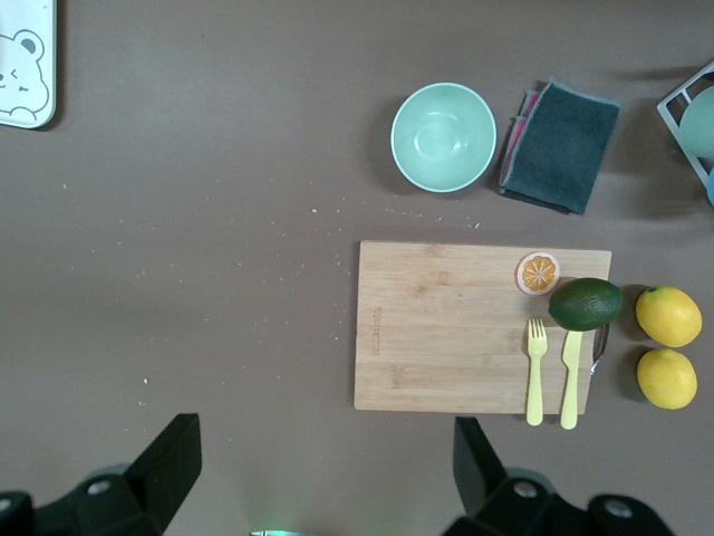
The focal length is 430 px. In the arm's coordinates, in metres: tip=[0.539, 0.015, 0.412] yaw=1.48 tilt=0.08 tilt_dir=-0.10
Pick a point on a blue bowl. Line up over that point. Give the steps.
Blue bowl: at (444, 125)
Going straight down, the gripper lands at: (348, 255)
Offset right in the picture ≈ 0.119 m
Offset up in the picture ≈ 0.159 m
Picture right, in the arm's axes = (cos(yaw), sin(yaw)) = (cos(1.48), sin(1.48)) = (0.091, 0.996)
Picture up, in the arm's axes = (-sin(yaw), cos(yaw)) = (-0.996, 0.091)
Move = offset right × picture right + offset up × picture up = 0.119 × (0.091, 0.996) + 0.159 × (-0.996, 0.091) = (-0.148, 0.133) m
Target = tip + move = (0.539, 0.015) + (-0.148, 0.133) = (0.391, 0.148) m
Length of the move = √((-0.148)² + 0.133²) = 0.199 m
Lined up before moving (within 0.02 m)? 0.199 ≥ 0.02, so no
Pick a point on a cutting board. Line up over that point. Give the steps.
Cutting board: at (444, 313)
Going straight down, the gripper lands at: (348, 255)
Offset right in the picture ≈ 0.126 m
Offset up in the picture ≈ -0.078 m
Picture right, in the arm's axes = (cos(yaw), sin(yaw)) = (cos(1.48), sin(1.48)) = (0.091, 0.996)
Picture up, in the arm's axes = (-sin(yaw), cos(yaw)) = (-0.996, 0.091)
Move = offset right × picture right + offset up × picture up = 0.126 × (0.091, 0.996) + (-0.078) × (-0.996, 0.091) = (0.089, 0.118) m
Target = tip + move = (0.539, 0.015) + (0.089, 0.118) = (0.628, 0.133) m
Length of the move = √(0.089² + 0.118²) = 0.148 m
Lined up before moving (within 0.02 m)? 0.148 ≥ 0.02, so no
